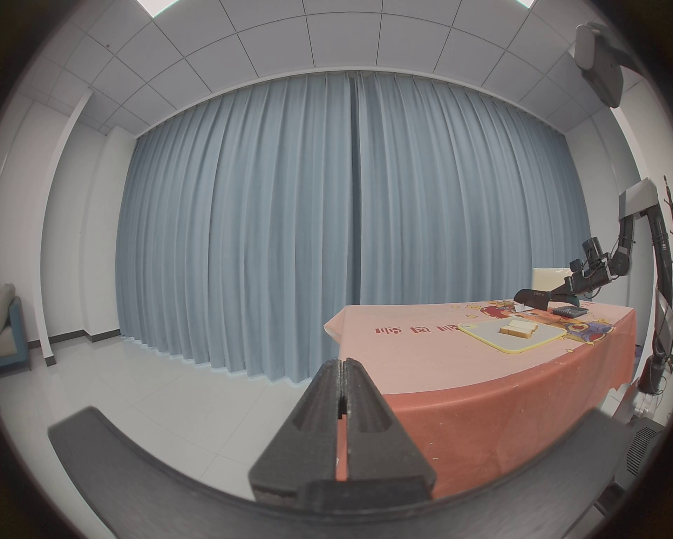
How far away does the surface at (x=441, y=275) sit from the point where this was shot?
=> 1.21 meters
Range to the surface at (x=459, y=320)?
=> 0.47 meters
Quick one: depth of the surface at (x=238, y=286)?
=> 1.30 meters
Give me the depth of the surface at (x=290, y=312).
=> 1.27 meters
